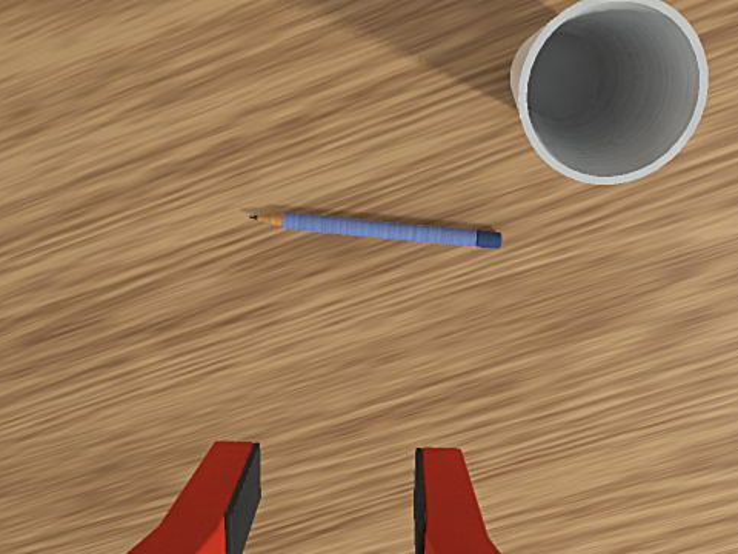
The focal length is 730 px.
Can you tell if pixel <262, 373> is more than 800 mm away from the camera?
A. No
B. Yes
A
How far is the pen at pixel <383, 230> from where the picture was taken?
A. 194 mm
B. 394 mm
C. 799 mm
B
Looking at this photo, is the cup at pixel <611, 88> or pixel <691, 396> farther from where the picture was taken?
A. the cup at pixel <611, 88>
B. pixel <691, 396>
B
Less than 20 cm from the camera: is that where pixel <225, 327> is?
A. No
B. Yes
A
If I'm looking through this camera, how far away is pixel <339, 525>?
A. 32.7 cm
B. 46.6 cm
B
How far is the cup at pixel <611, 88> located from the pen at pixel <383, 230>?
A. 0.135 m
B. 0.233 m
A
